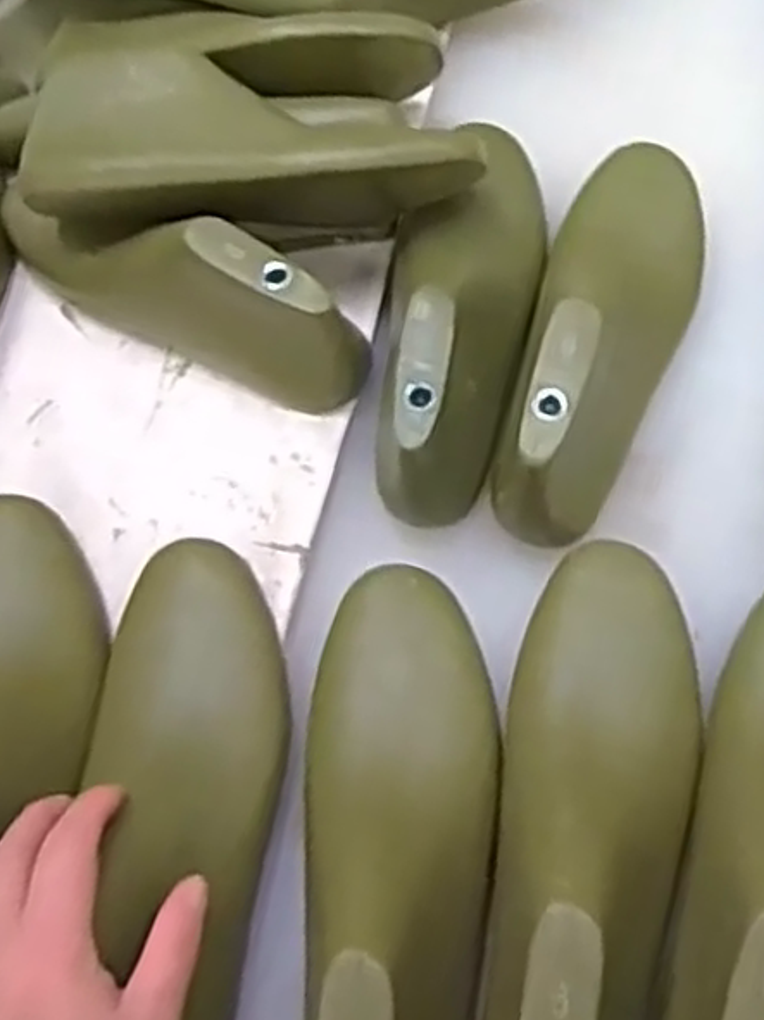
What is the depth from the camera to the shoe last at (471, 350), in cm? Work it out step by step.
Edges: (501, 130), (401, 521)
Actual size across the view ~ 21.4 cm
Size in the image = sqrt((501 - 401)**2 + (521 - 130)**2) = 404 px
Focal length ~ 1130 px
Distance = focal length * actual size / size in the image = 1130 * 21.4 / 404 = 59.9 cm
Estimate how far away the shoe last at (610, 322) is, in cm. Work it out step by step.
Edges: (659, 147), (551, 549)
Actual size across the view ~ 21.5 cm
Size in the image = sqrt((659 - 551)**2 + (549 - 147)**2) = 416 px
Distance = focal length * actual size / size in the image = 1130 * 21.5 / 416 = 58.4 cm
